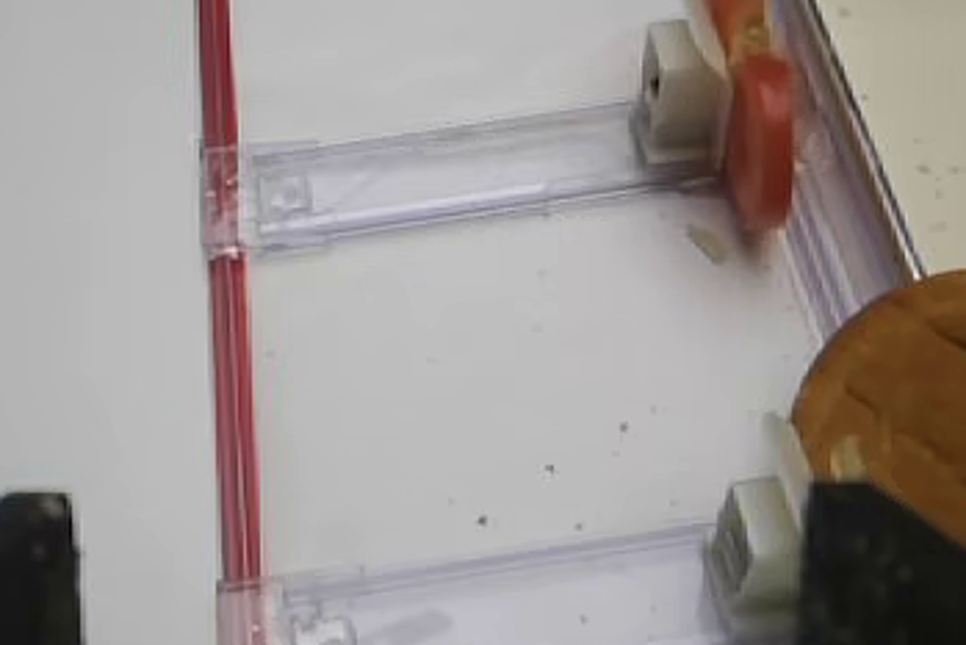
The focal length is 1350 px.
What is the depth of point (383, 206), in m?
0.404
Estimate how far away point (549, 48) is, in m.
0.435
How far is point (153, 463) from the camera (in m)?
0.362
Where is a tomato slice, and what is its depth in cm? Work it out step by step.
Position in the image: (762, 125)
Edges: (756, 231), (762, 54)
Size in pixels = √((762 - 756)² + (231 - 54)²) = 177 px
Actual size ≈ 4.6 cm
Distance from the camera = focal length · actual size / size in pixels = 1350 · 4.6 / 177 = 35.1 cm
